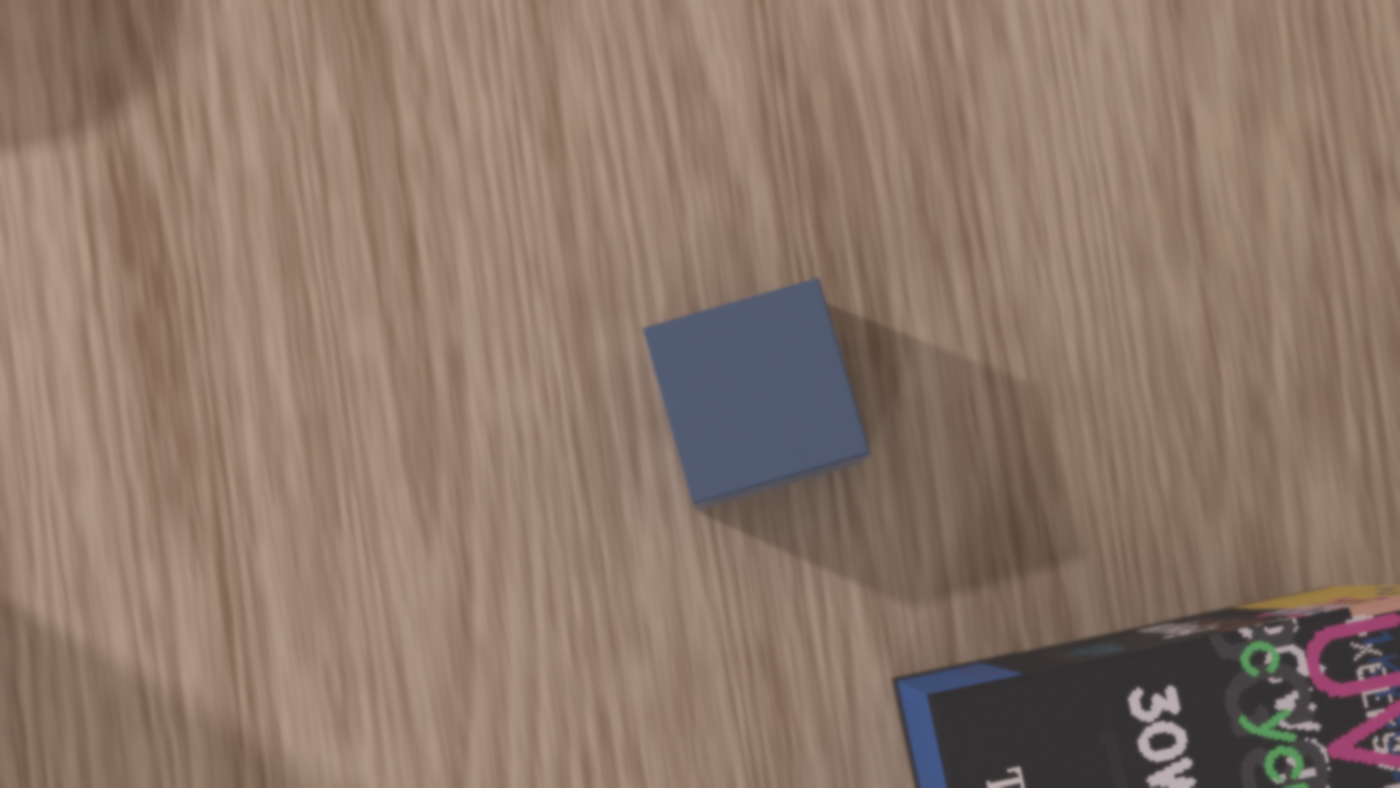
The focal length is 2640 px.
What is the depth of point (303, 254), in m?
0.404
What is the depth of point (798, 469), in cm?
37.5
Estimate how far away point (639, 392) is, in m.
0.402
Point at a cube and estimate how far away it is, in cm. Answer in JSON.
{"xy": [757, 394], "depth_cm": 37.6}
